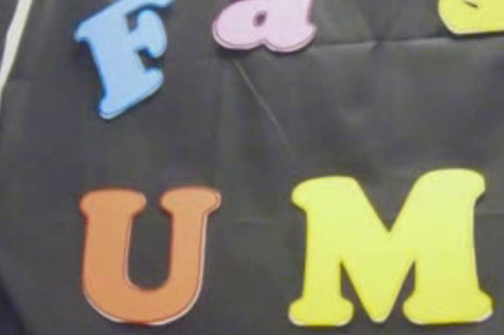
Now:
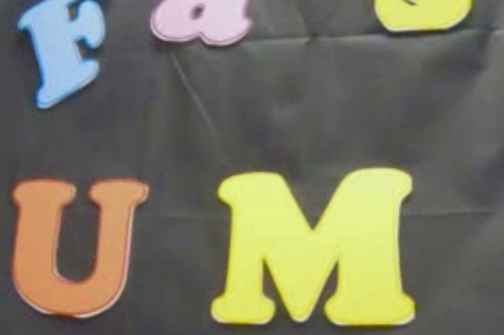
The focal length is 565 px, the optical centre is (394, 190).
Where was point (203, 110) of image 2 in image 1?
[271, 116]
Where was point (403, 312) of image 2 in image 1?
[481, 310]
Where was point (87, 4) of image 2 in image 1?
[146, 14]
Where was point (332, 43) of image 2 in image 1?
[398, 47]
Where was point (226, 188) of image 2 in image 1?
[299, 193]
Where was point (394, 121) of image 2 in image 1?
[464, 122]
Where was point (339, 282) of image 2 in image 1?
[417, 282]
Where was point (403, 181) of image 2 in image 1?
[476, 181]
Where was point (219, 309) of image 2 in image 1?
[297, 312]
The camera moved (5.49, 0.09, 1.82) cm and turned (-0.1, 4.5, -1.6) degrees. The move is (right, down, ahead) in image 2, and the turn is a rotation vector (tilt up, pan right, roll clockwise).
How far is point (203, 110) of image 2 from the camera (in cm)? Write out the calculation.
Match in image 1: (271, 116)
Lens distortion: too large to triangulate
Depth ≈ 104.0 cm
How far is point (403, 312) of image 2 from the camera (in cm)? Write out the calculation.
Match in image 1: (481, 310)
Lens distortion: too large to triangulate
Depth ≈ 91.4 cm
